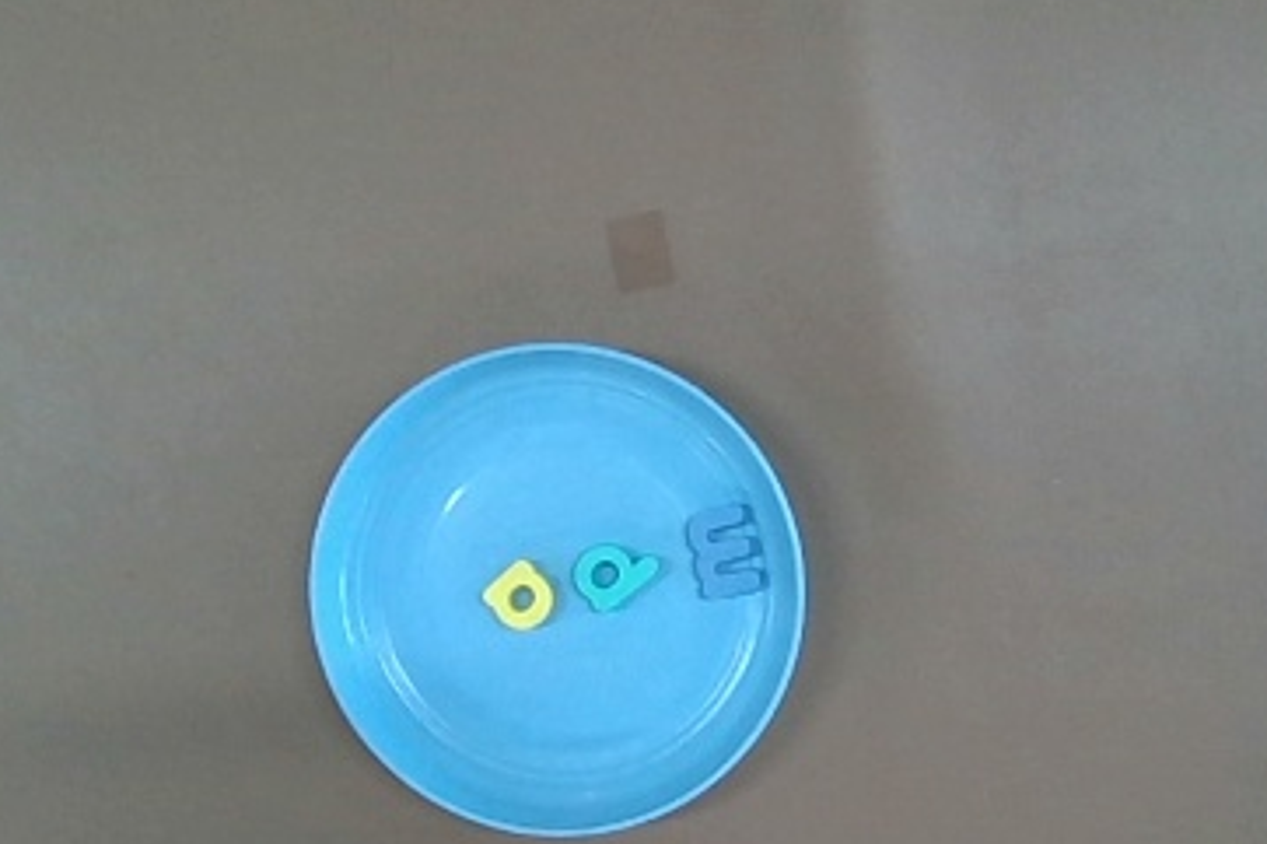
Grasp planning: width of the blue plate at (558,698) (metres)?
The real-world width of the blue plate at (558,698) is close to 0.197 m.
